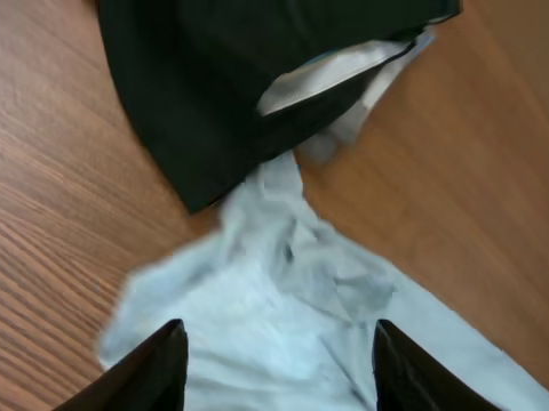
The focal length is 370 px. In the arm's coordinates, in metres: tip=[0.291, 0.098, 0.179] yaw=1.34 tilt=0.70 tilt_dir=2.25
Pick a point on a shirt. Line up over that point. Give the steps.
Shirt: at (294, 298)
Going straight down, the gripper lands at: (156, 269)
Offset right in the picture ≈ 0.110 m
Offset up in the picture ≈ -0.027 m
Picture right, in the arm's axes = (cos(yaw), sin(yaw)) = (cos(1.34), sin(1.34)) = (0.229, 0.973)
Picture up, in the arm's axes = (-sin(yaw), cos(yaw)) = (-0.973, 0.229)
Move = offset right × picture right + offset up × picture up = 0.110 × (0.229, 0.973) + (-0.027) × (-0.973, 0.229) = (0.051, 0.101) m
Target = tip + move = (0.291, 0.098) + (0.051, 0.101) = (0.342, 0.199) m
Distance to move = √(0.051² + 0.101²) = 0.113 m
Already lined up (within 0.02 m)? 0.113 ≥ 0.02, so no
